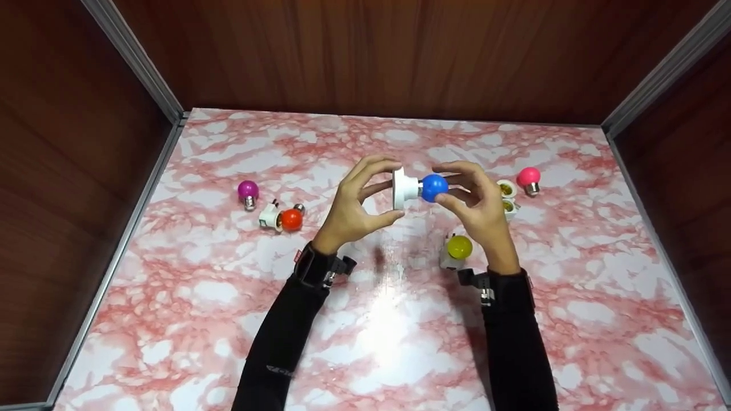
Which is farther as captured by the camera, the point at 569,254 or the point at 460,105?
the point at 460,105

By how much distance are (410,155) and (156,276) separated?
0.610 meters

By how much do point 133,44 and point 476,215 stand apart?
0.794m

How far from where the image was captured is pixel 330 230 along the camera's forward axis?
44.3 cm

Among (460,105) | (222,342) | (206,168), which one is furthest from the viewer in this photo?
(460,105)

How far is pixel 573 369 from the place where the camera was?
0.521 m

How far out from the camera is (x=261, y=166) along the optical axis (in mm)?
726

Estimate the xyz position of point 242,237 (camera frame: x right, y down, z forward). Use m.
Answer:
(-0.250, 0.063, 0.638)

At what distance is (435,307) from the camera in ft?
1.865

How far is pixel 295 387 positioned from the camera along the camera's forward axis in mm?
503

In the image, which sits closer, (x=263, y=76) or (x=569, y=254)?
(x=569, y=254)

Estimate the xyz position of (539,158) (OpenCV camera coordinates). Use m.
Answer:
(0.446, -0.123, 0.745)

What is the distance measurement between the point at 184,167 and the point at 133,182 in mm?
145

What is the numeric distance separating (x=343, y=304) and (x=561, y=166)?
61.6 centimetres

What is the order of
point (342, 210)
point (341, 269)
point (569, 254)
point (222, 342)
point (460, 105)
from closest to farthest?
point (342, 210)
point (341, 269)
point (222, 342)
point (569, 254)
point (460, 105)

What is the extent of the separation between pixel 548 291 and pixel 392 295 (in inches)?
12.01

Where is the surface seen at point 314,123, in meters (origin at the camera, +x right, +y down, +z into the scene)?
(-0.118, -0.224, 0.793)

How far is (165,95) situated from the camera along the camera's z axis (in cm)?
77.6

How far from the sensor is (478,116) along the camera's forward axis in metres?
0.818

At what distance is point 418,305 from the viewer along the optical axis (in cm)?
57.1

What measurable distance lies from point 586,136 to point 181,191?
3.331 feet

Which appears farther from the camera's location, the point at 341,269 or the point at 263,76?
the point at 263,76

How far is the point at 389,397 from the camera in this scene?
1.638 ft
